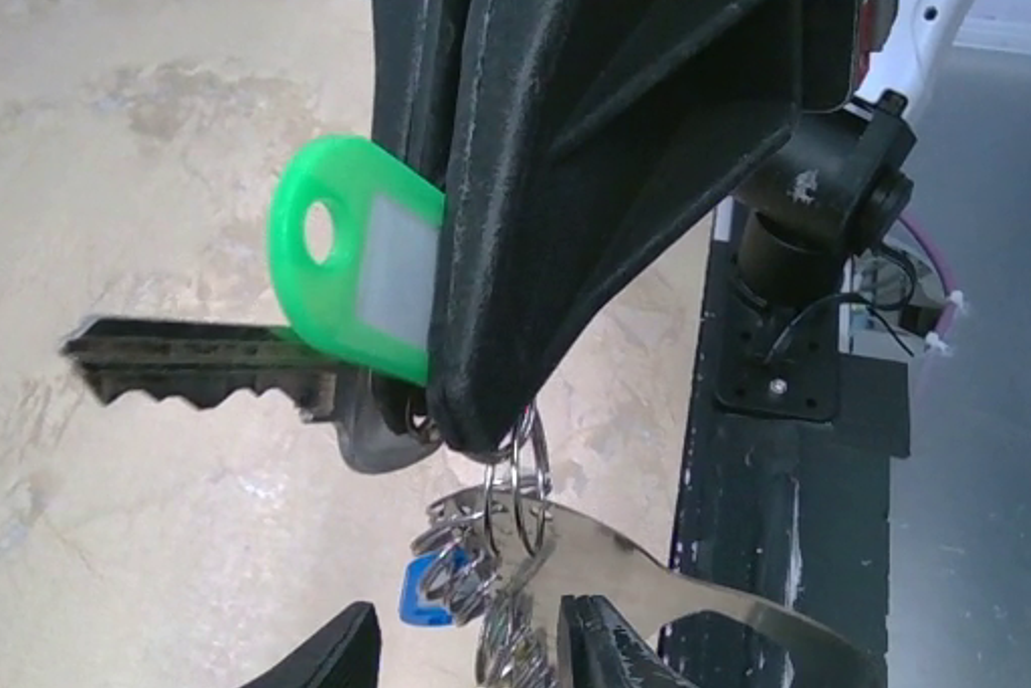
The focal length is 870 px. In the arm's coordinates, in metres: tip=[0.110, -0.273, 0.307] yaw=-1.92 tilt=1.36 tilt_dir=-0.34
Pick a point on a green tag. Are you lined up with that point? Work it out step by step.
Green tag: pixel (354, 295)
Spot straight below the gripper: (480, 609)
Error right in the image ≈ -0.009 m
Error up in the image ≈ 0.006 m
Image right, in the arm's axes = (cos(yaw), sin(yaw)) = (cos(-1.92), sin(-1.92)) = (-0.342, -0.940)
Image up, in the arm's axes = (-sin(yaw), cos(yaw)) = (0.940, -0.342)
Move = error right * image right + error up * image up = -0.009 * (-0.342, -0.940) + 0.006 * (0.940, -0.342) = (0.009, 0.006) m
Goal = tip + move = (0.110, -0.273) + (0.009, 0.006) = (0.119, -0.267) m
Length of the move = sqrt(0.009^2 + 0.006^2) = 0.011 m
Lined up (within 0.02 m)? 0.011 < 0.02, so yes
